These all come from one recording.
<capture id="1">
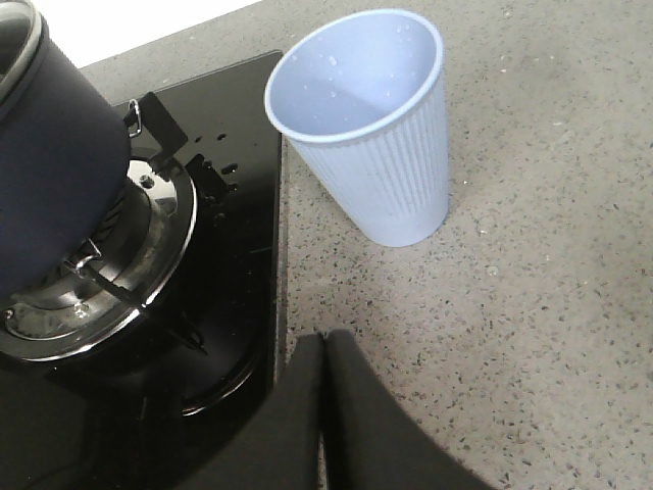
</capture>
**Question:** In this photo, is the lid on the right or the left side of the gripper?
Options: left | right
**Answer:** left

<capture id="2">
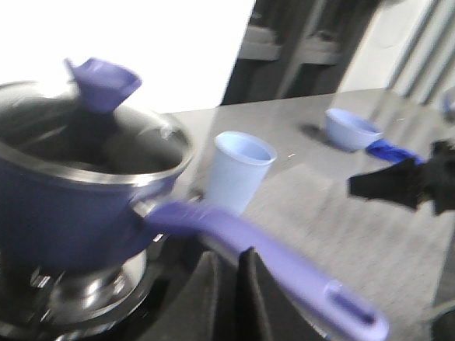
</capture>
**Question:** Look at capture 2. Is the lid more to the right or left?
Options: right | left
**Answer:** left

